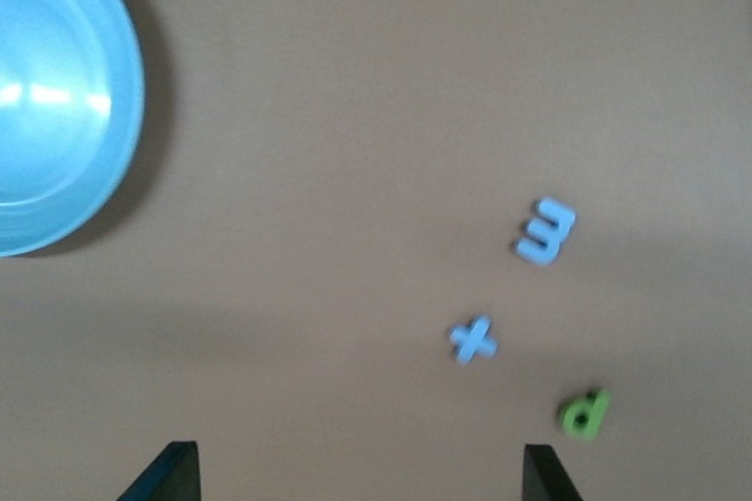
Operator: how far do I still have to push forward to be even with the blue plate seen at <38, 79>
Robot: 17.3 centimetres forward.
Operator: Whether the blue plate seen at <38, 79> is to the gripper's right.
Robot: no
